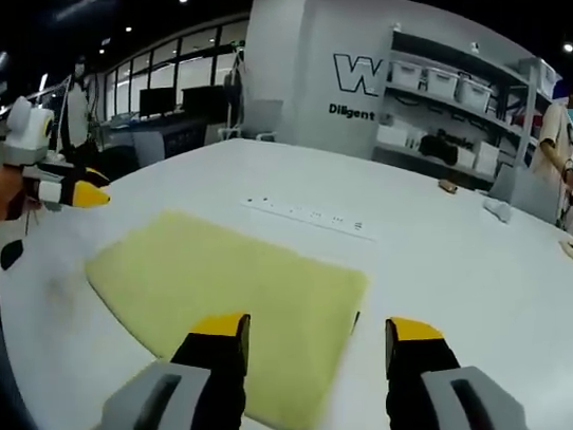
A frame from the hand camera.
Depth of pixel column 271, row 55 from the viewer? A rough figure will do. Tell me briefly. Answer: It's roughly 79 in from the lens.
please estimate depth for pixel column 480, row 274
A rough figure will do. Tell me briefly. Answer: I'd say 11 in.
How far away does pixel column 427, row 231 sit from the point where this was shot? A rough figure will do. Tell me briefly. Answer: It's roughly 16 in from the lens.
Which has the lower depth value, pixel column 254, row 316 or pixel column 225, row 104? Tell me briefly. Answer: Pixel column 254, row 316 is closer to the camera.
From the camera, how far is pixel column 431, row 216? A rough figure will do. Tell me briefly. Answer: About 18 in.
From this vantage point, how far off is pixel column 267, row 167? A rough figure will do. Tell me briefly. Answer: About 27 in from the camera.
How far apart are pixel column 225, row 104 and pixel column 271, row 55 in real space, point to point? A rough figure will do. Tell me briefly. Answer: About 31 in, straight-line.
